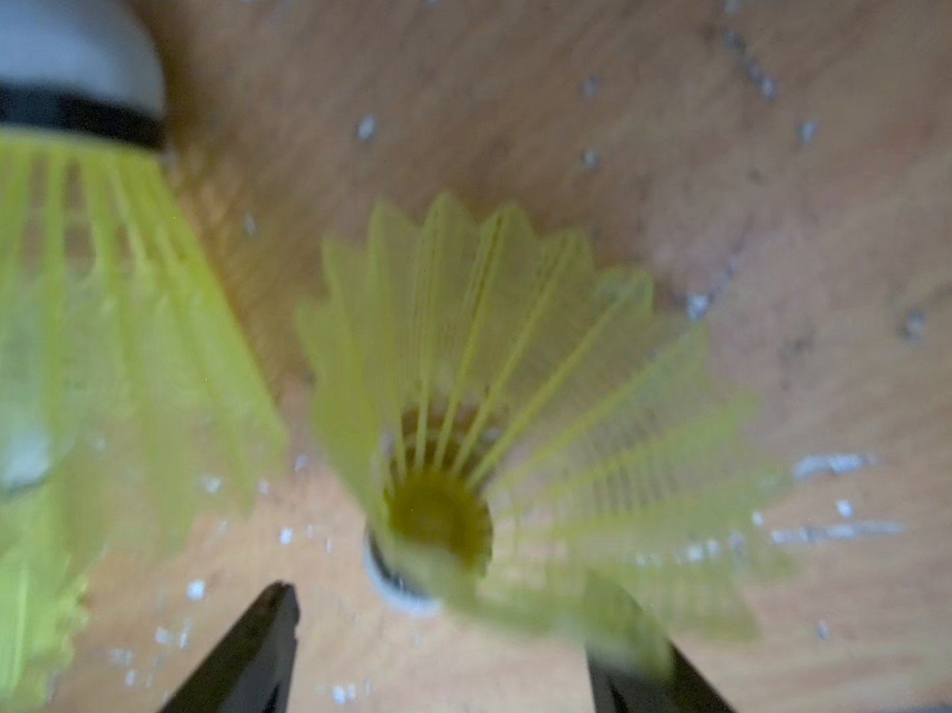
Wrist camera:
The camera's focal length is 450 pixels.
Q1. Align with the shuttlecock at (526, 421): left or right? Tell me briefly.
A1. right

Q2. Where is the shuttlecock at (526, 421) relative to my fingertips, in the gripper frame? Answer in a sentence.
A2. Go 0.020 m right, 0.035 m up and 0.014 m forward.

